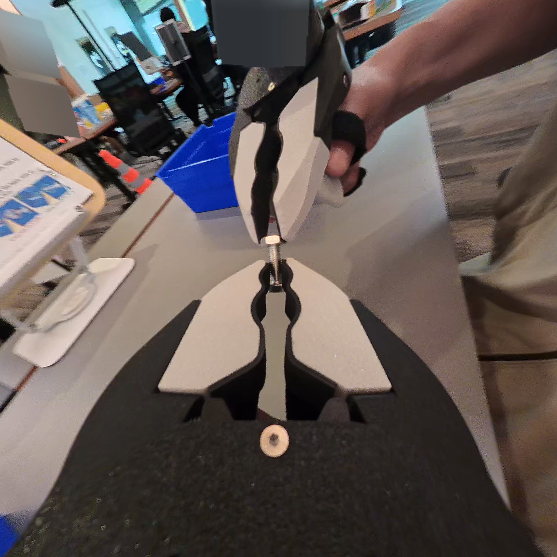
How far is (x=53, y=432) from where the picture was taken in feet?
0.949

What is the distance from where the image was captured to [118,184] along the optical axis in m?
2.635

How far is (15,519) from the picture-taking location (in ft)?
0.784

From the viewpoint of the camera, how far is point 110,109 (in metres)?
2.139

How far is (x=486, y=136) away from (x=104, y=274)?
203.3 cm

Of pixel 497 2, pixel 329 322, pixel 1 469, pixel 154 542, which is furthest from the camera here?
pixel 1 469

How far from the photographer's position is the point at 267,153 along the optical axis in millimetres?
158

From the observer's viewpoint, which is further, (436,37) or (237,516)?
(436,37)

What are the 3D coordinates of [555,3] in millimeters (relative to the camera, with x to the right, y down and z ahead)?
(215, -214, 182)

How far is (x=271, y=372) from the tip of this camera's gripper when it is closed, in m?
0.141

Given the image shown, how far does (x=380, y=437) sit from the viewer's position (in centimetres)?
5.0

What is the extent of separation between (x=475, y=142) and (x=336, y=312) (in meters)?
1.940

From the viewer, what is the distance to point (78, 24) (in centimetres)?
453.6

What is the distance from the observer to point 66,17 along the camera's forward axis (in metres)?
4.438

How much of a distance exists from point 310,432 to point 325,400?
1.8 cm

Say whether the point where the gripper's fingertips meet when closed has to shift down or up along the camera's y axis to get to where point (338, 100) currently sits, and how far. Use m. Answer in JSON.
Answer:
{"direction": "up", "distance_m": 0.087}

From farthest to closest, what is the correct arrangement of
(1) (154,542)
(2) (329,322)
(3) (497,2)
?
(3) (497,2) > (2) (329,322) > (1) (154,542)

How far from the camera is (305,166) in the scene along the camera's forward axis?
0.411ft

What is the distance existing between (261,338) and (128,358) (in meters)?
0.328

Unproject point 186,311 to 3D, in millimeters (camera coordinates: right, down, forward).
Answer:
(-35, 12, 89)

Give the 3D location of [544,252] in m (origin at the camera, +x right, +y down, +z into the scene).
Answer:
(0.244, -0.024, 0.214)

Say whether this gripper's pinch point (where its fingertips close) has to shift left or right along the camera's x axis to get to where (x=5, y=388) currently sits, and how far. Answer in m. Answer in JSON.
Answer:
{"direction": "left", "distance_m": 0.441}

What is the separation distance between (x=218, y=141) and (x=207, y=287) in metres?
0.410

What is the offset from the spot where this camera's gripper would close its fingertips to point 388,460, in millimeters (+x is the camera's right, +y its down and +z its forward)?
(23, 45, -97)

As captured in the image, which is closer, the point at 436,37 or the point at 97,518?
the point at 97,518

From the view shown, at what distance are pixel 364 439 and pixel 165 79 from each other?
15.019ft
